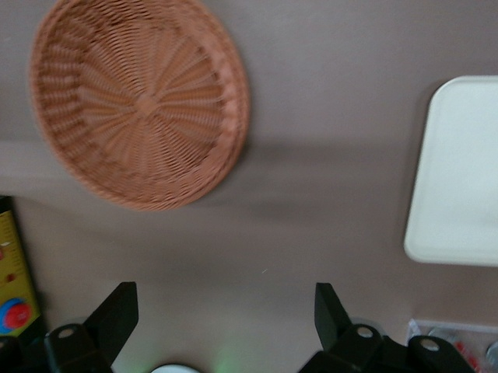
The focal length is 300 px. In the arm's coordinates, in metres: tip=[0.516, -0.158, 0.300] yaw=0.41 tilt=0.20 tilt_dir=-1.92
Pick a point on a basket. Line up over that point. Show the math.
Basket: at (140, 100)
Spot straight below the gripper: (269, 164)
Offset right in the picture: about -0.183 m
Offset up in the picture: about 0.093 m
Picture right, in the arm's axes = (cos(yaw), sin(yaw)) = (cos(0.41), sin(0.41)) = (0.917, 0.399)
Picture up, in the arm's axes = (-sin(yaw), cos(yaw)) = (-0.399, 0.917)
Move = offset right * picture right + offset up * picture up = -0.183 * (0.917, 0.399) + 0.093 * (-0.399, 0.917) = (-0.205, 0.012) m
Target = tip + move = (0.516, -0.158) + (-0.205, 0.012) = (0.311, -0.146) m
Distance to move = sqrt((-0.205)^2 + 0.012^2) = 0.205 m
Lined up before the move (within 0.02 m)? 0.205 >= 0.02, so no
